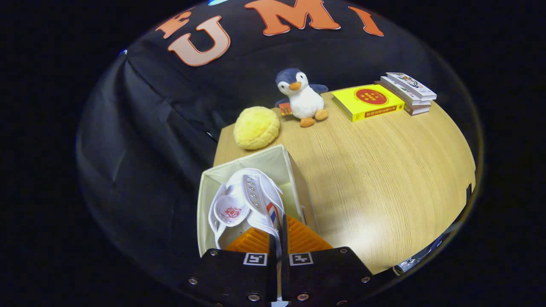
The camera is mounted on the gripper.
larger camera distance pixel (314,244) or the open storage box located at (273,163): open storage box located at (273,163)
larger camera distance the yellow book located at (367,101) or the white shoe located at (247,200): yellow book
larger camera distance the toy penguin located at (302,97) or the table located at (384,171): toy penguin
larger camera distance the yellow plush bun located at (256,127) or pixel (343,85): pixel (343,85)
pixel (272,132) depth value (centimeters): 43.2
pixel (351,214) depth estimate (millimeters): 267
